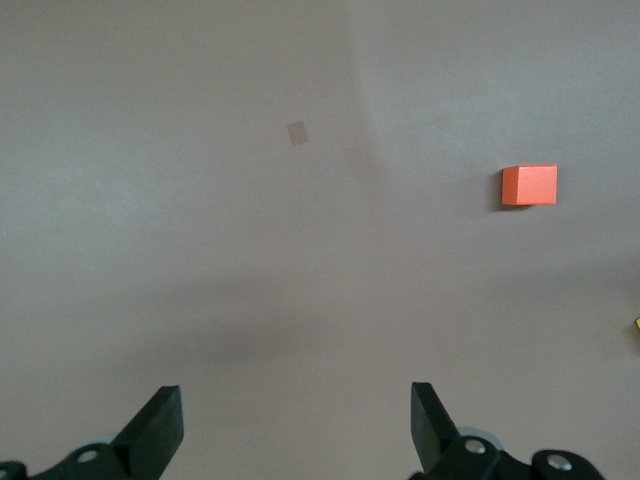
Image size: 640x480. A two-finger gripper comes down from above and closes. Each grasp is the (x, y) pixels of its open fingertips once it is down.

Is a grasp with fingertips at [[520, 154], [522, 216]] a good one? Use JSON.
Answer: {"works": true}

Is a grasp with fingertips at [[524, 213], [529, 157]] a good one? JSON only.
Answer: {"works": true}

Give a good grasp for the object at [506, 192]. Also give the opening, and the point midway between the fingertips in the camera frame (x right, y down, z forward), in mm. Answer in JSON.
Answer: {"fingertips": [[522, 213], [526, 158]], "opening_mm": 73, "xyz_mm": [269, -78, 513]}

